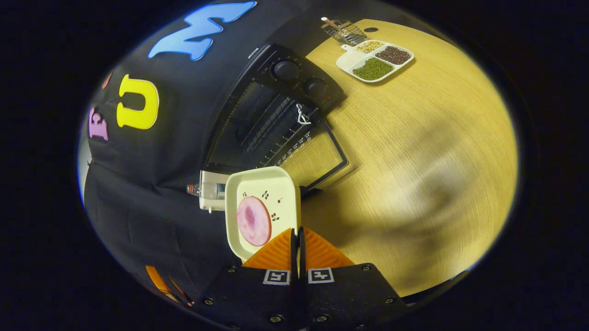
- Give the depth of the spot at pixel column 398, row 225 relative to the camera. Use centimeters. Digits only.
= 15.5
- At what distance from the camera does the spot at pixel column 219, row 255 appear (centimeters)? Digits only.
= 94.3
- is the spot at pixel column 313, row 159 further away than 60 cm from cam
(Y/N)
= N
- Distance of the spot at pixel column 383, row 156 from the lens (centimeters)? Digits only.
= 19.3
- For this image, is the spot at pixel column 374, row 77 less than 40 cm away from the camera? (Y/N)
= Y
